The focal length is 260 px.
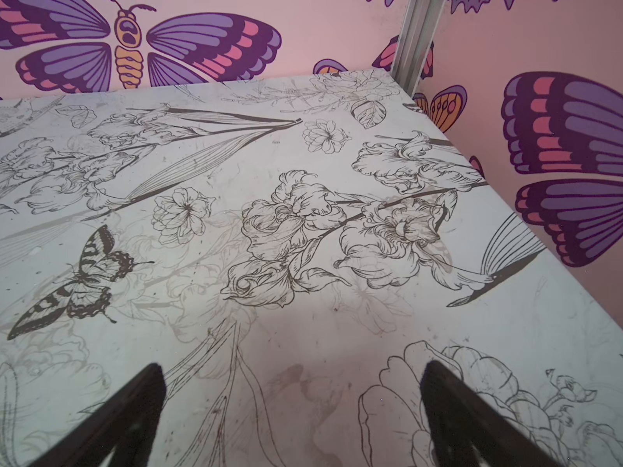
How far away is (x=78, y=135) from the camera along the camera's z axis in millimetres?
287

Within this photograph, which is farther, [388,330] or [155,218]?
[155,218]

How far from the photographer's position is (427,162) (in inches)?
11.36

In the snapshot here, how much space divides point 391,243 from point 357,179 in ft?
0.255

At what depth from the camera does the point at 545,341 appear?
0.608ft

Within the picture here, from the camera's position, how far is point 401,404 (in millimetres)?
156

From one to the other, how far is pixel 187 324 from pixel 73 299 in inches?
3.42

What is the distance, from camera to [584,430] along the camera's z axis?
15.7 centimetres

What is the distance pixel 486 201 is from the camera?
0.257m

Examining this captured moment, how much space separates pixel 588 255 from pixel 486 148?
0.143 meters

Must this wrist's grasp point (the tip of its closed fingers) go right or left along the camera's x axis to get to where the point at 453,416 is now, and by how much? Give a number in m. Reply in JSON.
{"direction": "right", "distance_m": 0.049}

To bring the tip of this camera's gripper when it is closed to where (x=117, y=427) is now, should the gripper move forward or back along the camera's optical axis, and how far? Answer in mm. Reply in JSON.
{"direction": "back", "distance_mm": 27}

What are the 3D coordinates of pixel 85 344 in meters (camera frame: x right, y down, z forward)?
(-0.145, 0.066, 0.159)

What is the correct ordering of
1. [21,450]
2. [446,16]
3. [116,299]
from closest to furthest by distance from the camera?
1. [21,450]
2. [116,299]
3. [446,16]

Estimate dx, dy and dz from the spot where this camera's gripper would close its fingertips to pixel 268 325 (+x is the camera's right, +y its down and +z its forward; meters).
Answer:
(-0.023, 0.009, 0.080)

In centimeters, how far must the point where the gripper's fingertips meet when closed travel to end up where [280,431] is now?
7.1

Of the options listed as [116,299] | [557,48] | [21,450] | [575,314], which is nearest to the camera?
[21,450]

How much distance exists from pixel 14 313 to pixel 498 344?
32.6 cm

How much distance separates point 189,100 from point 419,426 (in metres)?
0.403

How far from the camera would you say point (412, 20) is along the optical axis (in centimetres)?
39.3

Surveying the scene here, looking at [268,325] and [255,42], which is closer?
[268,325]

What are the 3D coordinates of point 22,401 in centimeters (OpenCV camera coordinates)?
(-16.5, 8.9, 13.9)

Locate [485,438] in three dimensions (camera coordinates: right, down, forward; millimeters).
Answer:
(44, 49, 71)

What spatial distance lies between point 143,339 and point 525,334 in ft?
0.827

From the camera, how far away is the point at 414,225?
9.34 inches

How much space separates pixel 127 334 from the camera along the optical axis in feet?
0.542

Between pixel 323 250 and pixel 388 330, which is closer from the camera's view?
pixel 388 330
